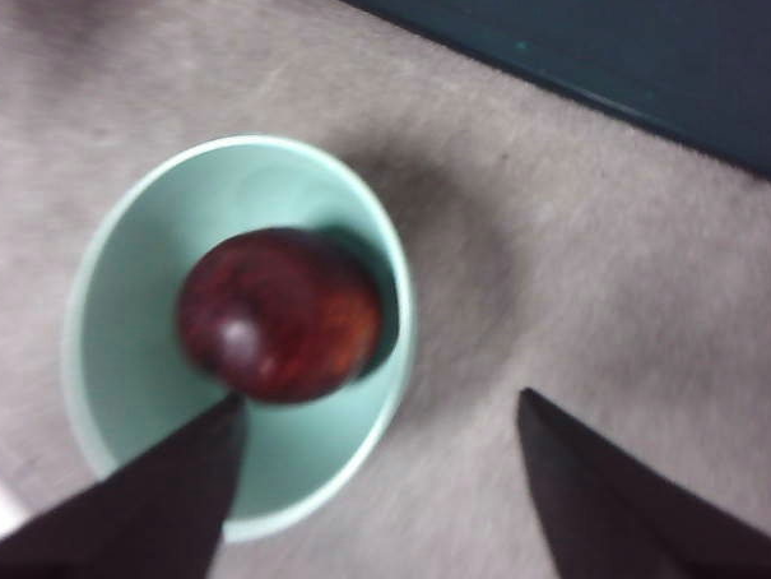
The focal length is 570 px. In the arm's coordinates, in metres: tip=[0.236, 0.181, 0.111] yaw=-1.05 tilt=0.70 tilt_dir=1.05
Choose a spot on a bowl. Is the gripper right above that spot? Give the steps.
Bowl: at (122, 260)
Where the gripper would land: (475, 406)
Offset right in the image ≈ -0.103 m
Offset up in the image ≈ 0.046 m
Image right, in the arm's axes = (cos(yaw), sin(yaw)) = (cos(-1.05), sin(-1.05)) = (0.498, -0.867)
Image up, in the arm's axes = (-sin(yaw), cos(yaw)) = (0.867, 0.498)
Move = offset right × image right + offset up × image up = -0.103 × (0.498, -0.867) + 0.046 × (0.867, 0.498) = (-0.011, 0.112) m
Goal = tip + move = (0.236, 0.181) + (-0.011, 0.112) = (0.225, 0.293) m
Distance to move = √((-0.011)² + 0.112²) = 0.113 m
Lined up (within 0.02 m)? 0.113 ≥ 0.02, so no
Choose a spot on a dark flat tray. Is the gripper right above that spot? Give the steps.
Dark flat tray: at (598, 32)
Where the gripper would land: (475, 406)
Offset right in the image ≈ 0.049 m
Offset up in the image ≈ 0.129 m
Image right, in the arm's axes = (cos(yaw), sin(yaw)) = (cos(-1.05), sin(-1.05)) = (0.498, -0.867)
Image up, in the arm's axes = (-sin(yaw), cos(yaw)) = (0.867, 0.498)
Move = offset right × image right + offset up × image up = 0.049 × (0.498, -0.867) + 0.129 × (0.867, 0.498) = (0.136, 0.022) m
Goal = tip + move = (0.236, 0.181) + (0.136, 0.022) = (0.372, 0.203) m
Distance to move = √(0.136² + 0.022²) = 0.138 m
Lined up (within 0.02 m)? 0.138 ≥ 0.02, so no
